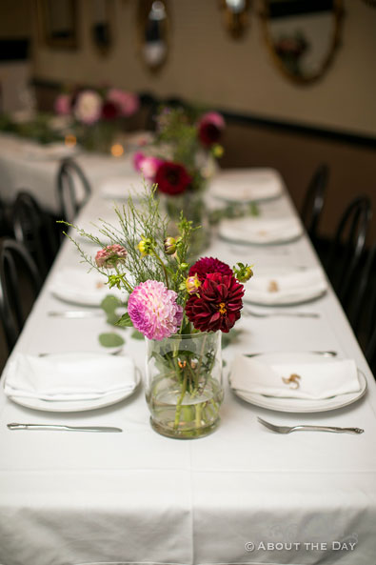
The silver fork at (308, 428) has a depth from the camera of 167 centimetres.
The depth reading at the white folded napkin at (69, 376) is 182 centimetres.
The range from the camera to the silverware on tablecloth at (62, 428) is 167 centimetres.
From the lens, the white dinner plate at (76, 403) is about 173 centimetres away.
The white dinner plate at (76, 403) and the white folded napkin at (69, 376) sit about 10 centimetres from each other.
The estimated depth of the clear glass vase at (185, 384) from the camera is 164 centimetres.
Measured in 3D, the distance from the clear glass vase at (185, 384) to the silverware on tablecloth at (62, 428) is 25 centimetres.
